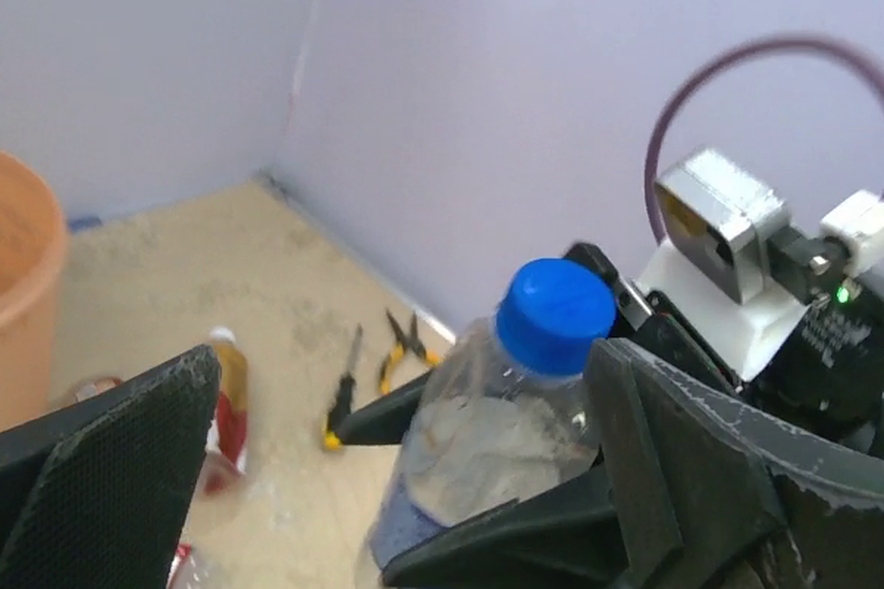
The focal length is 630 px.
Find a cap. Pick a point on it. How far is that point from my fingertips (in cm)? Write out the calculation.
Where the fingertips would meet: pixel (413, 353), depth ~ 14.8 cm
Cap: pixel (555, 310), depth ~ 16.2 cm
Forward = object depth - fingertip depth = 16.2 - 14.8 = 1.4 cm
Right of the fingertips ~ 3.6 cm
Down from the fingertips ~ -0.9 cm
Distance = sqrt(forward**2 + right**2 + down**2) = sqrt(1.4**2 + 3.6**2 + (-0.9)**2) = 4.0 cm
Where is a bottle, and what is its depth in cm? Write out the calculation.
Pixel: (500, 441)
Opposite edges: (419, 409), (578, 474)
Apparent size = sqrt((578 - 419)**2 + (474 - 409)**2) = 172 px
Real size ~ 5.4 cm
Depth = focal length * real size / apparent size = 630 * 5.4 / 172 = 19.8 cm
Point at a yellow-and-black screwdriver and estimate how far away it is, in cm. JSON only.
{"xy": [348, 375], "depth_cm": 75.3}
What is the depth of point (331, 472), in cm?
66.8
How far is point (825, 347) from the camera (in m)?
0.260
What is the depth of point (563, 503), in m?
0.192
